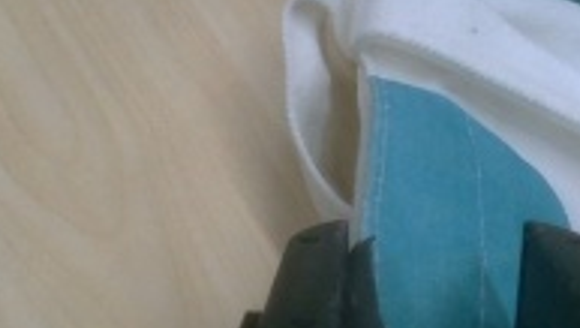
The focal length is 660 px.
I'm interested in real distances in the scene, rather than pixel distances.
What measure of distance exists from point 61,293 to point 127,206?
0.080ft

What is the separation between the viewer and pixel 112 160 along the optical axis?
0.16 m

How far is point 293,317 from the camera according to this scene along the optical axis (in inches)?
2.97

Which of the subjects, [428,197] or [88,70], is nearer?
[428,197]

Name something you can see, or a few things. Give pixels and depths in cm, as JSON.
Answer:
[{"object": "loose white strap", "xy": [320, 94], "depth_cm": 16.8}]

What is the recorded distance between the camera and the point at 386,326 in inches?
3.64

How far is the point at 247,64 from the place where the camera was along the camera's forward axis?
179 mm

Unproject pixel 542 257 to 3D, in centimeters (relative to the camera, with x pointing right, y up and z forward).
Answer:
(3.6, -1.3, 8.8)

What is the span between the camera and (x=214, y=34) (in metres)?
0.18

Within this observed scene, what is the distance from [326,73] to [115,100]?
0.05 m

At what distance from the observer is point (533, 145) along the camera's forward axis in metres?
0.16

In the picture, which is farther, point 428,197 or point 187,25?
point 187,25

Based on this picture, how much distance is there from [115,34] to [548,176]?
116 mm

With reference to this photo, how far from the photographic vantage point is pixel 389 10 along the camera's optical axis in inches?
6.25

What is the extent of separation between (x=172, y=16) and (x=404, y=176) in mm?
93

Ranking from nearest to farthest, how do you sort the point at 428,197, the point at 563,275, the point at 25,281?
the point at 563,275 < the point at 428,197 < the point at 25,281

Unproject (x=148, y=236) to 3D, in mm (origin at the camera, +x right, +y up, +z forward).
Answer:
(-32, -17, 154)

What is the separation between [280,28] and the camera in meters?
0.18
